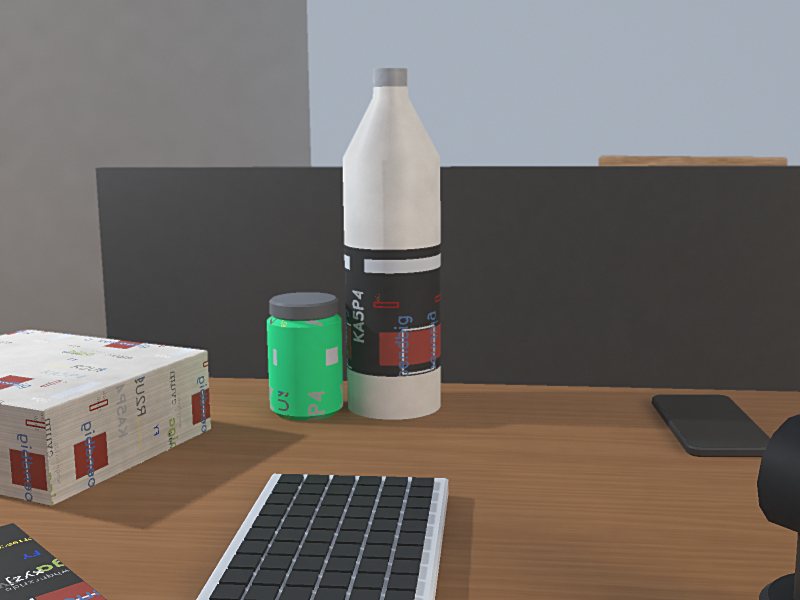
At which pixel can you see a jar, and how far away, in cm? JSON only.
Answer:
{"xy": [305, 356], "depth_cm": 88.5}

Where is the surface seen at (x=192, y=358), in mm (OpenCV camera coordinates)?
(-176, 50, 848)

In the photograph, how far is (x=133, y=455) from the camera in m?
0.788

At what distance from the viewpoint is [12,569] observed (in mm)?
583

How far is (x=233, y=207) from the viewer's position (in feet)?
4.441

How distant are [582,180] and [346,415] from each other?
1.762ft

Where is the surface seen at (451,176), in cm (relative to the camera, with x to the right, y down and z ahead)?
(6.8, -16.2, 131.0)

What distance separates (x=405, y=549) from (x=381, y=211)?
13.86 inches

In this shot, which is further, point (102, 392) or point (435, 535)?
point (102, 392)

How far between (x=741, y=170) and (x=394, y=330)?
60.8cm

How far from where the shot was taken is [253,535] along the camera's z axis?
2.038ft

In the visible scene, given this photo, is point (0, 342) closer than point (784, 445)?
No

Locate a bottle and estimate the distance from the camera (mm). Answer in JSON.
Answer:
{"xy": [392, 258], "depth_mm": 875}

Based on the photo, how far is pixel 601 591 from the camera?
1.906 ft

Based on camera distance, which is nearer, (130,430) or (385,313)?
(130,430)

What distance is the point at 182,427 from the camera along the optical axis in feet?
2.764

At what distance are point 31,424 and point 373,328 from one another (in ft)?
1.006

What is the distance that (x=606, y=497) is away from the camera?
2.361 feet

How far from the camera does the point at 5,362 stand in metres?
0.831
